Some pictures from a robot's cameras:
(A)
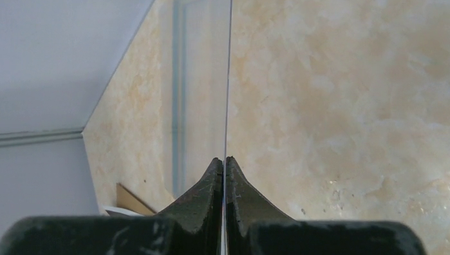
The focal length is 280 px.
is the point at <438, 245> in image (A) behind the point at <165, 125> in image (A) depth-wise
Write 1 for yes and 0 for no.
0

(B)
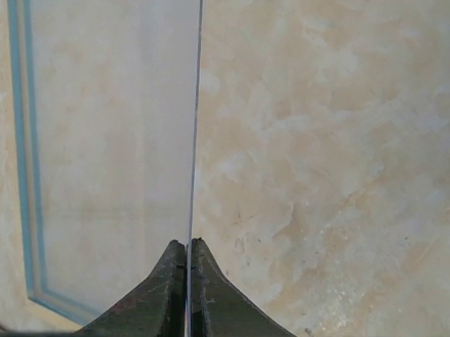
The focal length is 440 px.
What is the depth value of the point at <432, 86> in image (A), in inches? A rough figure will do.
8

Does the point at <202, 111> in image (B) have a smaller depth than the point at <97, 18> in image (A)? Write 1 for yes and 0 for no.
1

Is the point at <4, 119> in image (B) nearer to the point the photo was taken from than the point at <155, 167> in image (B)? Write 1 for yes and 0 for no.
0

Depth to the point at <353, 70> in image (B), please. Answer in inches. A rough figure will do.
9

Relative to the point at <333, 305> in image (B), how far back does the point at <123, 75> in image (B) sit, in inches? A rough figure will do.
4

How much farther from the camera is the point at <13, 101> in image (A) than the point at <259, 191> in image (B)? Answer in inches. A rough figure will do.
16

